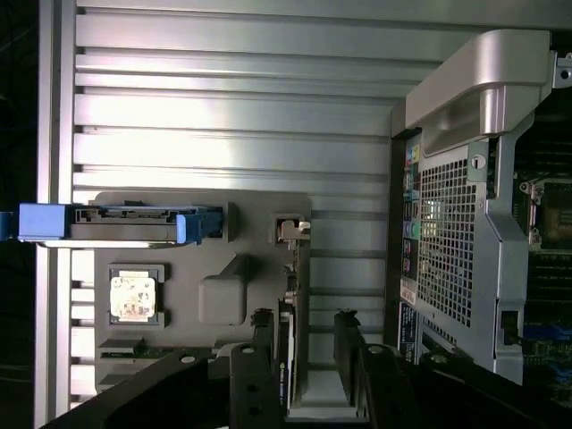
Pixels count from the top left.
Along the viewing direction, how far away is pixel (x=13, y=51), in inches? ~46.8 inches
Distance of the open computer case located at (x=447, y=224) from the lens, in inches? ~10.2 inches
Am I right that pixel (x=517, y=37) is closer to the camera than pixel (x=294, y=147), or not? Yes
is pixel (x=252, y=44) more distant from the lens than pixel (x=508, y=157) Yes
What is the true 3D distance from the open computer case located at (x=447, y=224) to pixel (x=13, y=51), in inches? ~59.6 inches
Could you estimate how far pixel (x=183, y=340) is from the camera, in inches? ~14.1 inches
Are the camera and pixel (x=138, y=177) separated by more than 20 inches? No
